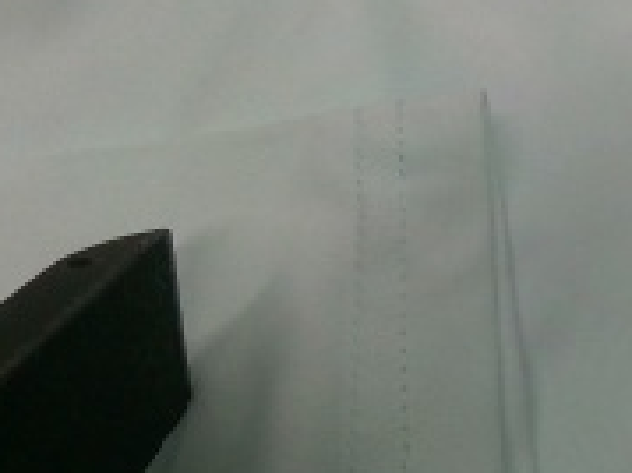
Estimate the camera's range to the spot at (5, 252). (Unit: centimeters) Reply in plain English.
The spot at (5, 252) lies at roughly 11.4 cm from the camera.
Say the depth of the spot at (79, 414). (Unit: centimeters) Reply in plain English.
Seen from the camera, the spot at (79, 414) lies at a depth of 7.0 cm.
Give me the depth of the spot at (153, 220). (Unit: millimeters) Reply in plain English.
The spot at (153, 220) has a depth from the camera of 110 mm.
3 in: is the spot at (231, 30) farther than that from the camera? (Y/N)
Y.
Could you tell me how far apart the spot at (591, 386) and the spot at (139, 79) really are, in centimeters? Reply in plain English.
The vector from the spot at (591, 386) to the spot at (139, 79) has a length of 8.4 cm.
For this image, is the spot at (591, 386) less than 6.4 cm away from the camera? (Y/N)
N.
